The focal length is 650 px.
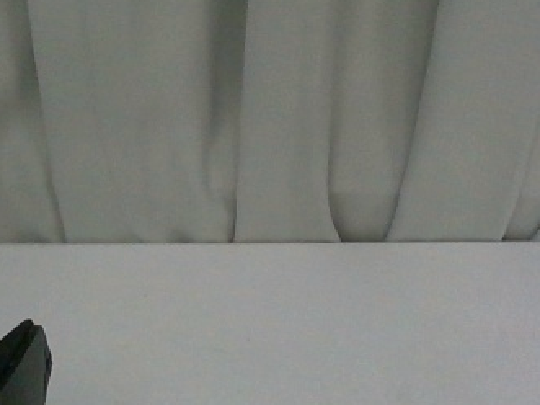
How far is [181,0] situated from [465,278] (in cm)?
29.8

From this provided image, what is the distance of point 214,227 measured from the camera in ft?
1.732

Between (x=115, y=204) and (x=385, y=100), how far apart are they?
220mm

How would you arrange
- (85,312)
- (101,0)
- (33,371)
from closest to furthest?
(33,371), (101,0), (85,312)

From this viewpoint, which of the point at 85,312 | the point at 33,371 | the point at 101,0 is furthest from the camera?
the point at 85,312

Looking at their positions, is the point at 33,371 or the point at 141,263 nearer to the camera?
the point at 33,371

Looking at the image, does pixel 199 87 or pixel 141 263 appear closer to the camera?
pixel 199 87

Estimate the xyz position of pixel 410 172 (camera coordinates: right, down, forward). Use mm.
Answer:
(104, -23, 489)

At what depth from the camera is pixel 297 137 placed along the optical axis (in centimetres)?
46.2

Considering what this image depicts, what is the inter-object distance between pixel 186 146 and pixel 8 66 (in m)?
0.135

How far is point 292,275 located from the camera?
51.0cm

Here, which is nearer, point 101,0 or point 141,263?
point 101,0

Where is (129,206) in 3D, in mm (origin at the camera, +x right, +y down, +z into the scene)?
(-110, 3, 506)

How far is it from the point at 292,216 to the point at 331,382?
144 millimetres

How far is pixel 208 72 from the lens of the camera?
43.6 centimetres

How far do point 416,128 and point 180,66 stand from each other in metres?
0.170

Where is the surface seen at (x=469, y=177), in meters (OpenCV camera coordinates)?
(0.146, -0.019, 0.489)

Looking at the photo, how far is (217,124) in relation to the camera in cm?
46.7

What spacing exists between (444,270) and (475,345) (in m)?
0.080

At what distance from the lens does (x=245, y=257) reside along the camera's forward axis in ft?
1.725

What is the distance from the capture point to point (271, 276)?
1.663ft

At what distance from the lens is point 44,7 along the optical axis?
39.2 cm

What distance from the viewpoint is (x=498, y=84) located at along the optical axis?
0.432m
